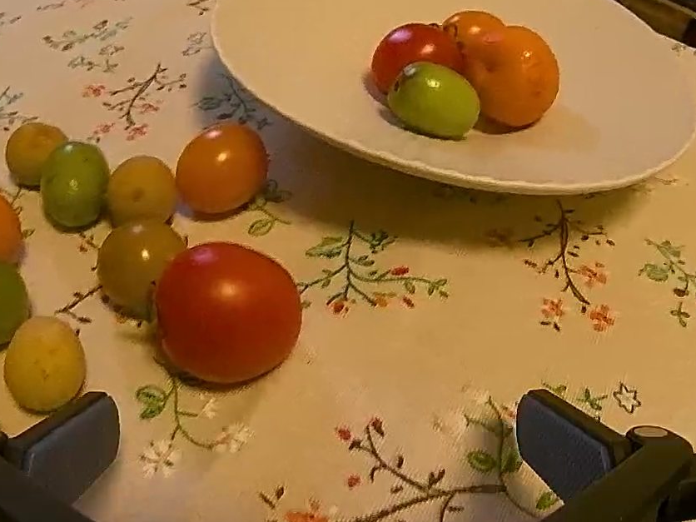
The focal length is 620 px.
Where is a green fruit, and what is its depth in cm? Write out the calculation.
Position in the image: (435, 101)
Edge pixels: (395, 81), (476, 121)
Size in pixels = √((476 − 395)² + (121 − 81)²) = 90 px
Actual size ≈ 3.4 cm
Depth = focal length × actual size / size in pixels = 620 × 3.4 / 90 = 23.4 cm
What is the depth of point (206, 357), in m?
0.16
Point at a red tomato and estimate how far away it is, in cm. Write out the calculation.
Position in the image: (407, 45)
Edge pixels: (370, 67), (454, 42)
Size in pixels = √((454 − 370)² + (67 − 42)²) = 88 px
Actual size ≈ 3.7 cm
Depth = focal length × actual size / size in pixels = 620 × 3.7 / 88 = 26.1 cm
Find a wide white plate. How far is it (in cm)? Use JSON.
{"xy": [296, 30], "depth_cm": 26.6}
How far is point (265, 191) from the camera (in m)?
0.23
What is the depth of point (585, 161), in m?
0.20
